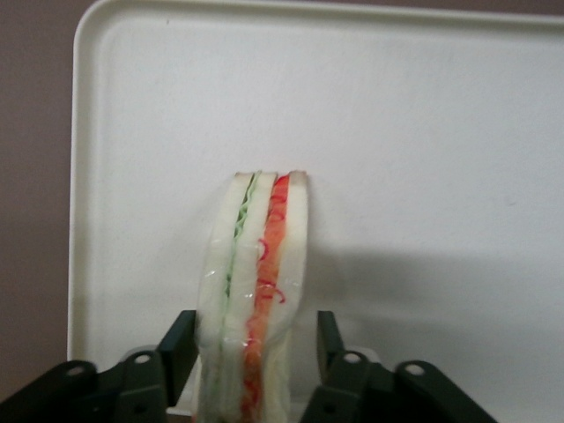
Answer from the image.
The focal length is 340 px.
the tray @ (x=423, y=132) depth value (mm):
211
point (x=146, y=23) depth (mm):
214
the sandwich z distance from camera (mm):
144
